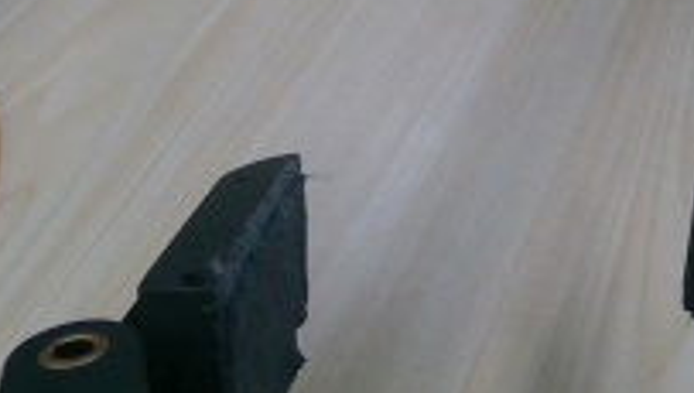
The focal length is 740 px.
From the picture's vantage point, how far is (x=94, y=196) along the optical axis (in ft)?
0.690

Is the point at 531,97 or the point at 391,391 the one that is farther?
the point at 531,97

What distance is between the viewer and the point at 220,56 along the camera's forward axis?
0.234 m

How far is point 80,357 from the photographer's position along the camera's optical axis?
7.3cm

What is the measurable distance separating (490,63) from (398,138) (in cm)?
3.8

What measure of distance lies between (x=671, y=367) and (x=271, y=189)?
0.111 m

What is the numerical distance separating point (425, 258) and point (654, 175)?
0.211 ft

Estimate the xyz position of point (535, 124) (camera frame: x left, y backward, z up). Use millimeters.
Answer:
(-53, -202, 20)

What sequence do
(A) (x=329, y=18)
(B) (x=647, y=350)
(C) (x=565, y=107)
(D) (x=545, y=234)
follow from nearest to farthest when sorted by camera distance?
(B) (x=647, y=350)
(D) (x=545, y=234)
(C) (x=565, y=107)
(A) (x=329, y=18)

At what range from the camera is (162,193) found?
20.8cm

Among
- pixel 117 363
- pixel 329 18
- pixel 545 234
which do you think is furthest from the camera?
pixel 329 18

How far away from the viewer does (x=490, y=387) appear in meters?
0.164

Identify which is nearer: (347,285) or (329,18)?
(347,285)

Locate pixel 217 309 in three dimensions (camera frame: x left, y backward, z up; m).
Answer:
(0.012, -0.073, -0.011)

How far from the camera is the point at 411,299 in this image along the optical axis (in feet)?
0.586

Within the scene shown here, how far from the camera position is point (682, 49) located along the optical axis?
8.24 inches

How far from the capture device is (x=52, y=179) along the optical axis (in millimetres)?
216

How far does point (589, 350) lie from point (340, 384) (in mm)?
57

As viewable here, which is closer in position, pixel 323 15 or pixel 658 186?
pixel 658 186

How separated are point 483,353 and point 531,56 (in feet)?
0.310

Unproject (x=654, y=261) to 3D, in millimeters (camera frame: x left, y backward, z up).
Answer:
(-75, -174, -16)

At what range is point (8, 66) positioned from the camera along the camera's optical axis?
0.244 metres

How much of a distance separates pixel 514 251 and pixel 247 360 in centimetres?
11.4
